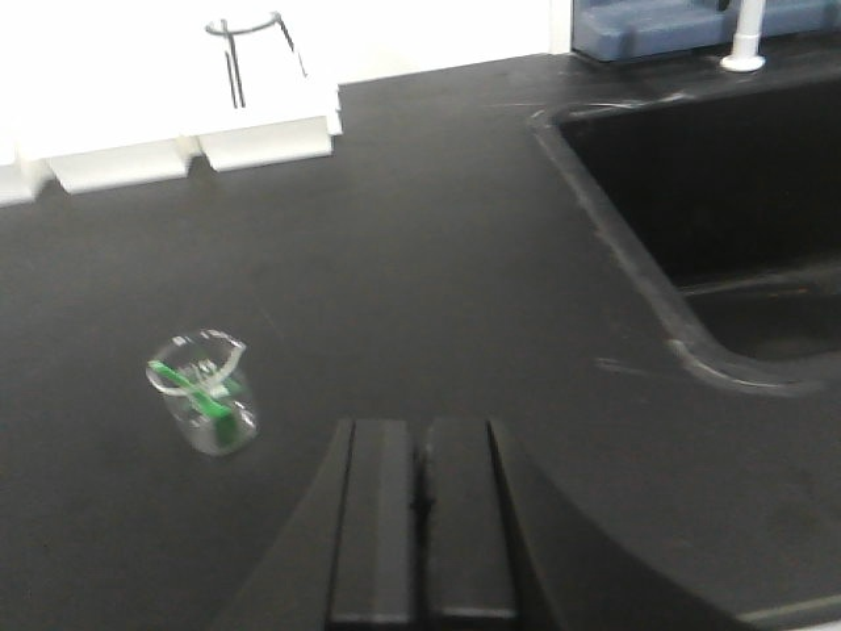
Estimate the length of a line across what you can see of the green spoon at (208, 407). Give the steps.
True size ≈ 5.6 cm
Edges: (173, 368), (235, 437)
Size in pixels = √((235 - 173)² + (437 - 368)²) = 93 px
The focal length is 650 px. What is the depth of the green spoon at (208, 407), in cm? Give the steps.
Depth = focal length · true size / size in pixels = 650 · 5.6 / 93 = 39.1 cm
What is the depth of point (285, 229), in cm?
59.2
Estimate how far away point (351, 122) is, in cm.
76.3
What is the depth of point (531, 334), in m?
0.444
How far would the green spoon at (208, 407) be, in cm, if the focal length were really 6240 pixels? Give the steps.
Depth = focal length · true size / size in pixels = 6240 · 5.6 / 93 = 375.7 cm
